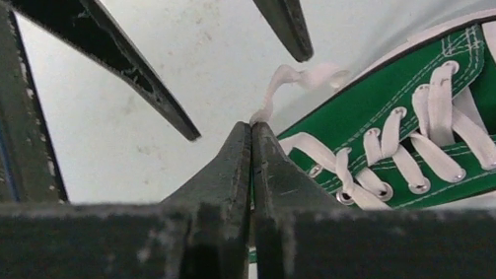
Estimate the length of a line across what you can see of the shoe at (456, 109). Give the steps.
Actual size ≈ 8.9 cm
Opposite edges: (435, 28), (480, 194)
Apparent size = √((480 − 435)² + (194 − 28)²) = 172 px
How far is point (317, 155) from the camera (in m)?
0.221
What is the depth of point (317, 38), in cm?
28.7
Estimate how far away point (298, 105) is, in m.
0.292
